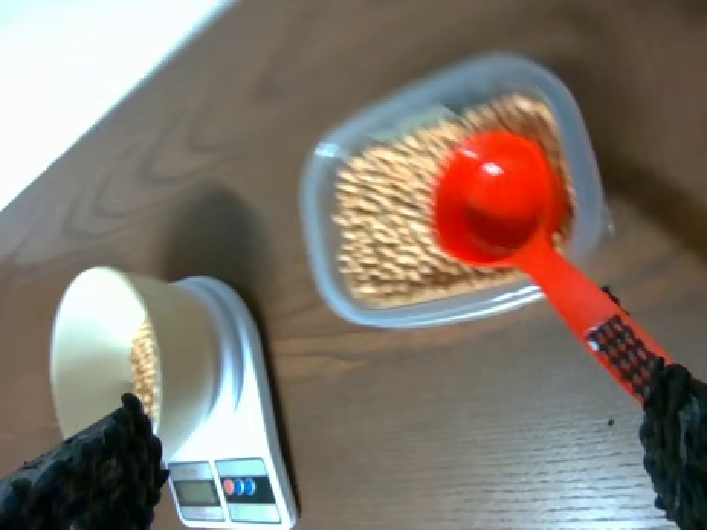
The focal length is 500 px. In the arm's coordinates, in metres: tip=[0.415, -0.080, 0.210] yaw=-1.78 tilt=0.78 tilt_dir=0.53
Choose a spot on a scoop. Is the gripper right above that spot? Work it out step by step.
Scoop: at (501, 203)
Spot straight below the gripper: (602, 354)
Error right in the picture ≈ -0.036 m
Error up in the picture ≈ 0.078 m
Picture right, in the arm's axes = (cos(yaw), sin(yaw)) = (cos(-1.78), sin(-1.78)) = (-0.208, -0.978)
Picture up, in the arm's axes = (-sin(yaw), cos(yaw)) = (0.978, -0.208)
Move = error right · picture right + error up · picture up = -0.036 · (-0.208, -0.978) + 0.078 · (0.978, -0.208) = (0.084, 0.019) m
Target = tip + move = (0.415, -0.080) + (0.084, 0.019) = (0.499, -0.061) m
Length of the move = √(0.084² + 0.019²) = 0.086 m
Lined up (within 0.02 m)? 0.086 ≥ 0.02, so no
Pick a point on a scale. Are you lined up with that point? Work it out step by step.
Scale: at (229, 478)
Spot straight below the gripper: (602, 354)
Error right in the picture ≈ -0.301 m
Error up in the picture ≈ -0.120 m
Picture right, in the arm's axes = (cos(yaw), sin(yaw)) = (cos(-1.78), sin(-1.78)) = (-0.208, -0.978)
Picture up, in the arm's axes = (-sin(yaw), cos(yaw)) = (0.978, -0.208)
Move = error right · picture right + error up · picture up = -0.301 · (-0.208, -0.978) + (-0.120) · (0.978, -0.208) = (-0.055, 0.319) m
Target = tip + move = (0.415, -0.080) + (-0.055, 0.319) = (0.360, 0.239) m
Length of the move = √((-0.055)² + 0.319²) = 0.324 m
Lined up (within 0.02 m)? 0.324 ≥ 0.02, so no
